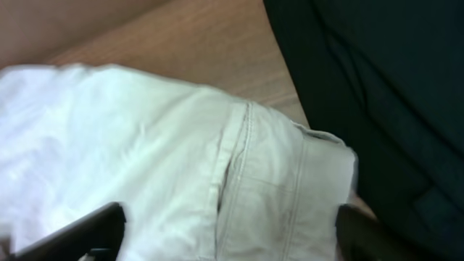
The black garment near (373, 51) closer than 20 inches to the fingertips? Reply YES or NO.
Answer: YES
